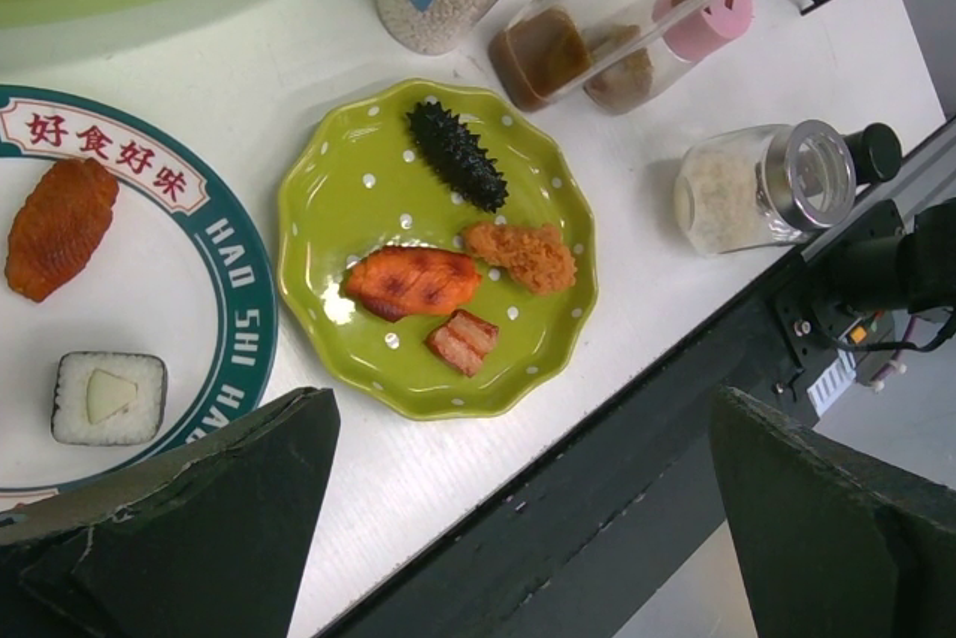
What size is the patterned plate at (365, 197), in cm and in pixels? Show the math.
Actual size ~ 19.1 cm
Edges: (427, 81), (444, 417)
Size in the image = sqrt((444 - 427)**2 + (417 - 81)**2) = 336 px
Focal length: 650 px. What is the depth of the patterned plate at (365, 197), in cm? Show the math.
Depth = focal length * actual size / size in the image = 650 * 19.1 / 336 = 36.9 cm
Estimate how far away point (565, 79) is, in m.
0.394
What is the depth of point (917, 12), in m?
0.693
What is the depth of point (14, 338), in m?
0.285
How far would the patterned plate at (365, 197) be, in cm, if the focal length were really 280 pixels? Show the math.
Depth = focal length * actual size / size in the image = 280 * 19.1 / 336 = 15.9 cm
